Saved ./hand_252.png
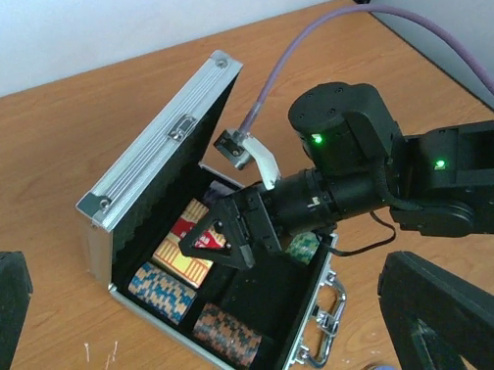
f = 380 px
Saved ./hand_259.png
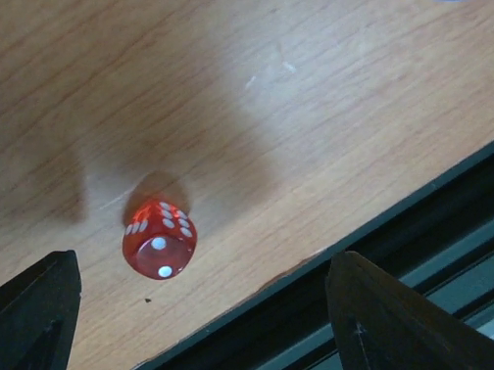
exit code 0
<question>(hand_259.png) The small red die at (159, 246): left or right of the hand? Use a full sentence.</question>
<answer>The small red die at (159, 246) is positioned to the gripper's left.</answer>
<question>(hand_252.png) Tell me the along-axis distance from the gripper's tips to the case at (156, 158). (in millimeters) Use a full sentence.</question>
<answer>For the fingertips to be even with the case at (156, 158), the arm must advance 189 millimetres.</answer>
